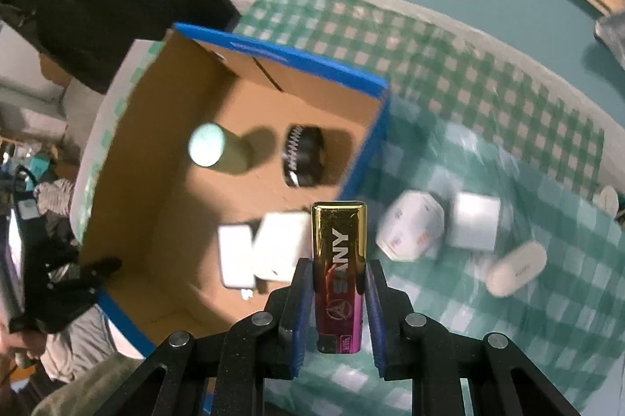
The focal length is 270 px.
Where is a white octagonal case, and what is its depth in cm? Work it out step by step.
Position in the image: (409, 229)
Endpoints: (384, 252), (436, 201)
Size in pixels = sqrt((436 - 384)^2 + (252 - 201)^2) = 73 px
Real size: about 7.0 cm
Distance = focal length * real size / size in pixels = 270 * 7.0 / 73 = 25.9 cm
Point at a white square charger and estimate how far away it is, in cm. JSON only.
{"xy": [475, 222], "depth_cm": 23.8}
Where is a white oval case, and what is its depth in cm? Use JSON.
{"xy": [516, 269], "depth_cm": 22.8}
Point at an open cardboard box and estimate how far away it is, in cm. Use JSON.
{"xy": [171, 178], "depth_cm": 31.4}
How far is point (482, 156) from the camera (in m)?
0.27
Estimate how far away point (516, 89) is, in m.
0.58
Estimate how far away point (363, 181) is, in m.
0.28
